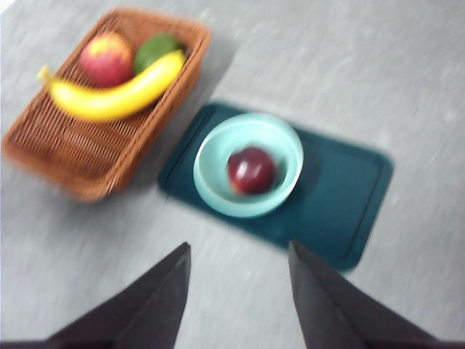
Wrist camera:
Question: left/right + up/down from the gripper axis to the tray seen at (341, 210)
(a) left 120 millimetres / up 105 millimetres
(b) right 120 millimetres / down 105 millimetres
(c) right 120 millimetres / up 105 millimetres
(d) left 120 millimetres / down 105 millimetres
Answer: b

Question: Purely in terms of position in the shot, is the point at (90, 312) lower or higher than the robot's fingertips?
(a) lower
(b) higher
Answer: a

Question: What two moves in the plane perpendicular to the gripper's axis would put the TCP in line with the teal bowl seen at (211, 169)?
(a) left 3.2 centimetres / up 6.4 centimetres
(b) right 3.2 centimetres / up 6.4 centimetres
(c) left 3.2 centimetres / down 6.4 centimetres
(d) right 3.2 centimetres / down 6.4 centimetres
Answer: c

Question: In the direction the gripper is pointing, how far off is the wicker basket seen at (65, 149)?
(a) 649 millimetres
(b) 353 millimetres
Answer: b

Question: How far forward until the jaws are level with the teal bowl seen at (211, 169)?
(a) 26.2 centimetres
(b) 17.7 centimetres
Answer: a

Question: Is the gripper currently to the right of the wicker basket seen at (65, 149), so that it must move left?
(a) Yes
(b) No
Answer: a

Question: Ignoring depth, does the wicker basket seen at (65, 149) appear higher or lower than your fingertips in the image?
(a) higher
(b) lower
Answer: a

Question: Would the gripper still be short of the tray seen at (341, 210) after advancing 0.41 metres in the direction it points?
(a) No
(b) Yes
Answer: a

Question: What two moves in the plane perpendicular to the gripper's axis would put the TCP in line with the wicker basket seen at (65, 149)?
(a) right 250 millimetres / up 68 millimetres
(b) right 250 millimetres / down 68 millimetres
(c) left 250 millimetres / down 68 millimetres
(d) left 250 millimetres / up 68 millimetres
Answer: c

